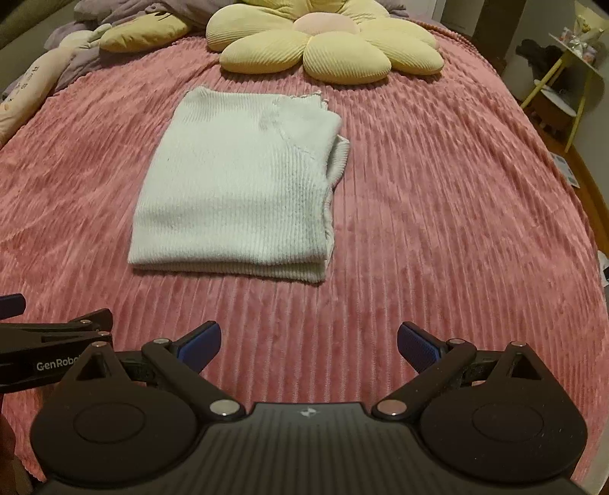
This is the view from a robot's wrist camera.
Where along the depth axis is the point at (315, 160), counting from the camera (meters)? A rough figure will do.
0.25 m
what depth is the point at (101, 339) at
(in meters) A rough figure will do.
0.11 m
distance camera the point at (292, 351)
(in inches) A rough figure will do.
8 in
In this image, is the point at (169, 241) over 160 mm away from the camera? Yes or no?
Yes
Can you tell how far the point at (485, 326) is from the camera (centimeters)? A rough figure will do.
22 cm
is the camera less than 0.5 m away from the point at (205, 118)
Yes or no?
Yes
